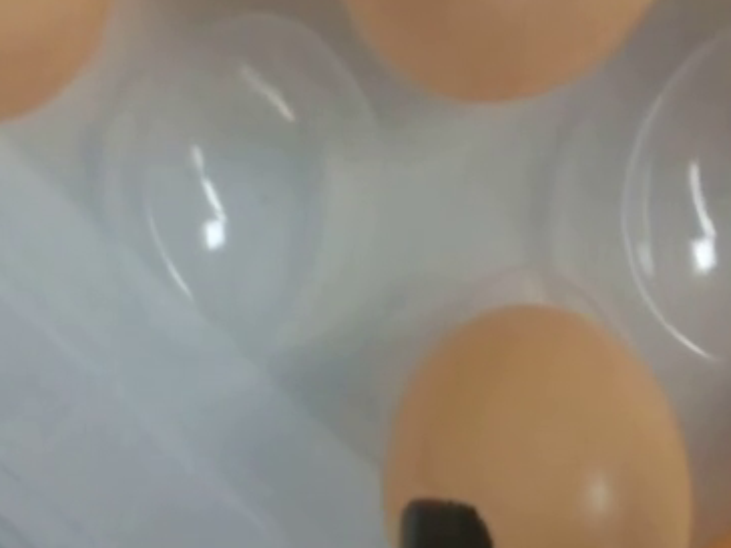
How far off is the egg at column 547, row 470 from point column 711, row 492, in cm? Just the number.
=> 5.0
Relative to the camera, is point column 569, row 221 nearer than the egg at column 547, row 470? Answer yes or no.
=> No
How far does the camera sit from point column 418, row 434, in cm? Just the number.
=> 17.0
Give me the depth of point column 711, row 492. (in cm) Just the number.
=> 19.8
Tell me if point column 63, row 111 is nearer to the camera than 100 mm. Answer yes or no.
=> No
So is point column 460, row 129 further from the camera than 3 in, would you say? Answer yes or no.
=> Yes
